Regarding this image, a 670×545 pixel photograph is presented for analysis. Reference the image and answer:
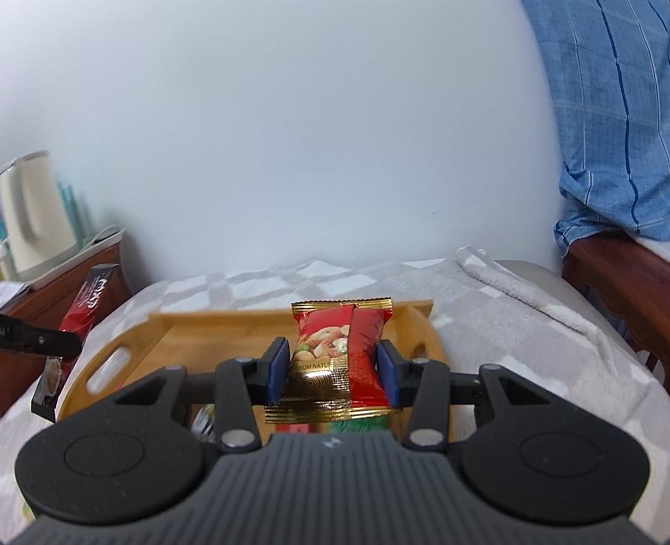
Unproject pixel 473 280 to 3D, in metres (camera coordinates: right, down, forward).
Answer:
(0.205, 0.012, 0.451)

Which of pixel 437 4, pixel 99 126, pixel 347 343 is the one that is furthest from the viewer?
pixel 99 126

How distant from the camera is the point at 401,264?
570 millimetres

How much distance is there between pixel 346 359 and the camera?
131 mm

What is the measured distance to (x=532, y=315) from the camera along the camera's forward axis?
1.099 ft

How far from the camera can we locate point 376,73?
0.471 meters

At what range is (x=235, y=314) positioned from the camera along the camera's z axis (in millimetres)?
381

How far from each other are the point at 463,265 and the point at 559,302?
0.595 ft

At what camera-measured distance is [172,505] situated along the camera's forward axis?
37 millimetres

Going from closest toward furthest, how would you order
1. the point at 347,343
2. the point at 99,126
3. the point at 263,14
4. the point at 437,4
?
the point at 347,343, the point at 437,4, the point at 263,14, the point at 99,126

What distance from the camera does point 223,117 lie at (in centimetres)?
53.7

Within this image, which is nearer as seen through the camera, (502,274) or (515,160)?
(502,274)

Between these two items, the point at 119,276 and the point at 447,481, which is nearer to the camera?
the point at 447,481

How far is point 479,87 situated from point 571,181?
8.75 inches

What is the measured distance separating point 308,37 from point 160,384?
0.579 m

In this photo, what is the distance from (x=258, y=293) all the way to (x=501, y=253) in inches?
17.96

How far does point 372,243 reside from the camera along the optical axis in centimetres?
60.3

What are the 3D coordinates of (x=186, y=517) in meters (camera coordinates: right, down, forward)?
(-0.022, 0.037, 0.034)

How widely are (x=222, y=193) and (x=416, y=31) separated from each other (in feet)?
1.562

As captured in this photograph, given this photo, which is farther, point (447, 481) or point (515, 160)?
point (515, 160)

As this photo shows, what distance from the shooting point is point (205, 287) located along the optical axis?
1.856ft

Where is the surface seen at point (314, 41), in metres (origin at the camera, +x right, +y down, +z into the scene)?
(-0.034, -0.400, 0.457)

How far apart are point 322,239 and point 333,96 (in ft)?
0.874
